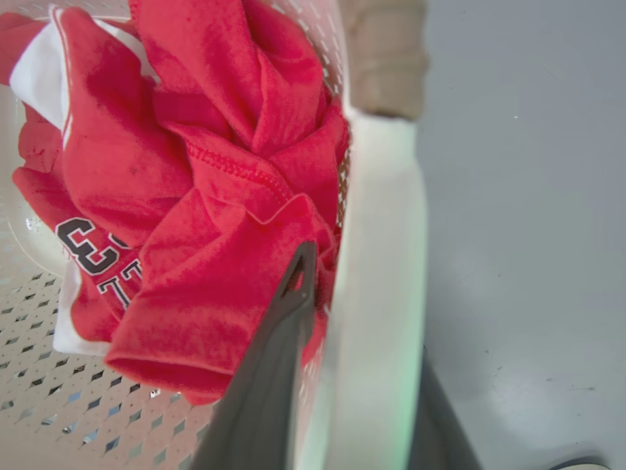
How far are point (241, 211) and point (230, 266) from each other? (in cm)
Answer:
2.6 centimetres
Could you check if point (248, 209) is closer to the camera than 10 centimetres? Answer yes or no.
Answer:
no
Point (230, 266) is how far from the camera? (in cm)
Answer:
15.3 centimetres
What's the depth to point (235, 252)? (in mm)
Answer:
153 millimetres
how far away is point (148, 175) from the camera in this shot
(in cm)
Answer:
16.6 centimetres
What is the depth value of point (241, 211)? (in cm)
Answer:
15.3 centimetres
